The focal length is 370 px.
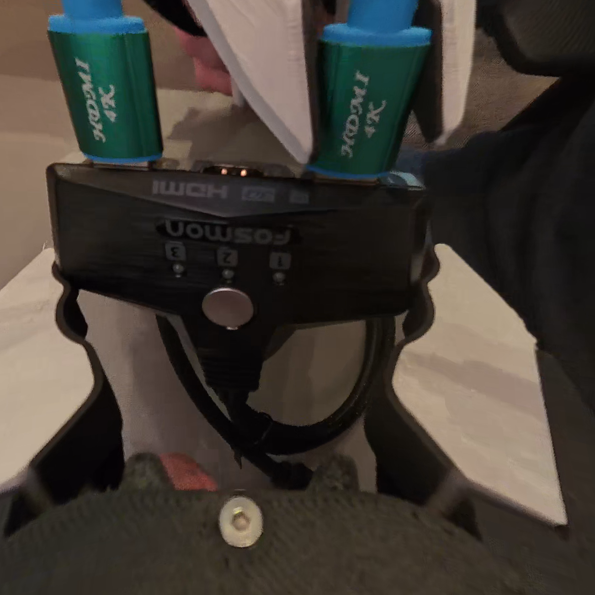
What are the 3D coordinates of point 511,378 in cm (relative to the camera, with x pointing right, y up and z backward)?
(4.1, -1.5, -8.2)

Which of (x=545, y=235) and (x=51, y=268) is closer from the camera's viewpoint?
(x=51, y=268)

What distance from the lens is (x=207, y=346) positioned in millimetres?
104

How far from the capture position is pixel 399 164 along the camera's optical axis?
345 mm

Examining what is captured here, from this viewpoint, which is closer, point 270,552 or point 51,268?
point 270,552

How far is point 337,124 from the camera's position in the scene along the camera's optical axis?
0.244 feet

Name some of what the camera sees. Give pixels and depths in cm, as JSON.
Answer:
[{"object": "switch", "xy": [234, 230], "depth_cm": 8.6}]

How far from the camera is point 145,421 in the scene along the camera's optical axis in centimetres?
18.6

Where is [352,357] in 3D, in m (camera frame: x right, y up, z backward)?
(0.030, -0.034, -0.236)

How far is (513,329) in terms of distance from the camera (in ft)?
0.308

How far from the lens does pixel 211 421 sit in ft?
0.542

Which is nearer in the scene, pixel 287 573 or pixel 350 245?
pixel 287 573

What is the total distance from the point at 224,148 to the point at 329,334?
13.4 cm

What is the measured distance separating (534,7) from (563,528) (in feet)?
1.059

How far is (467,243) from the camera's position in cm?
30.5

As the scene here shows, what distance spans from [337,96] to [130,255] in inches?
2.42

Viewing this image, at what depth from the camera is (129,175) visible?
0.268 ft

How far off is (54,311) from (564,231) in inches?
11.50
